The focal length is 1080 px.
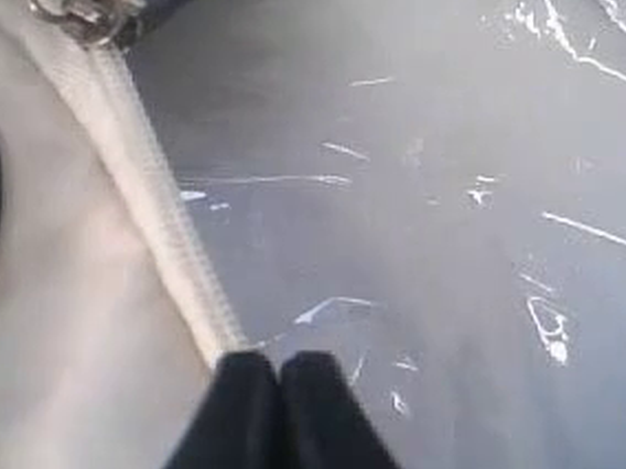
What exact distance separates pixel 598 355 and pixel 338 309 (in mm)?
64

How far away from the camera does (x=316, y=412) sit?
101mm

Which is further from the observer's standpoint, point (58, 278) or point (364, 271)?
point (364, 271)

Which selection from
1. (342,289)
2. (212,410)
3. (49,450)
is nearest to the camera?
(212,410)

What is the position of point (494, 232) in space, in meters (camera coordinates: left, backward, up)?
(-0.046, -0.281, 0.001)

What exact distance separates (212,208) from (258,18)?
0.197ft

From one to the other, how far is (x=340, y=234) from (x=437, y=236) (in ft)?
0.082

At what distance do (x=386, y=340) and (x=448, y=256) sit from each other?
28 mm

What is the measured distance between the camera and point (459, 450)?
0.256m

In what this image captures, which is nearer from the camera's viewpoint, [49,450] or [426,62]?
[49,450]

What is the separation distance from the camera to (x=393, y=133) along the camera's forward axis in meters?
0.289

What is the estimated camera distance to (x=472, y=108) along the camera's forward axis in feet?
0.967

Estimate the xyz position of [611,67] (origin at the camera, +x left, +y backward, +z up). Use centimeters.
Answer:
(-8.3, -30.6, 4.7)

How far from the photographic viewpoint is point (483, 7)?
1.014 feet

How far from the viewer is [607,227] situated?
0.284m

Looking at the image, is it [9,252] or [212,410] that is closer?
[212,410]

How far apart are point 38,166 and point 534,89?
0.166 meters

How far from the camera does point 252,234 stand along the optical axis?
27.2 cm

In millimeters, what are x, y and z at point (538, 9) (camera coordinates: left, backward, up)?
(-65, -311, 65)

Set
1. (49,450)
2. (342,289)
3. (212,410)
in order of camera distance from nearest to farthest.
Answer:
(212,410) < (49,450) < (342,289)

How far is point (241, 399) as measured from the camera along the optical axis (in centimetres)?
10.4

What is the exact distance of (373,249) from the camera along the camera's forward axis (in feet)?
0.900
